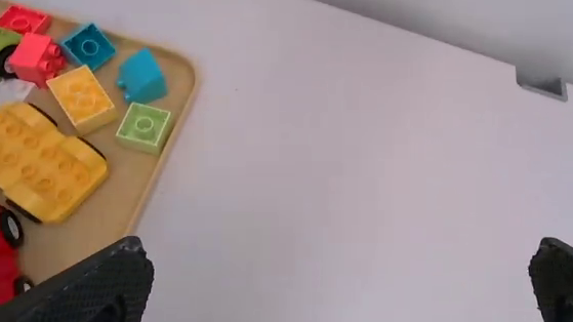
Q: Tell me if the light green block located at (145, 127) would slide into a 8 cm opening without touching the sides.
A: Yes.
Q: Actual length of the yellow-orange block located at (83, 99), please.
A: 5.2 cm.
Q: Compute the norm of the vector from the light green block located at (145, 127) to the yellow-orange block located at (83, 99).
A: 5.1 cm.
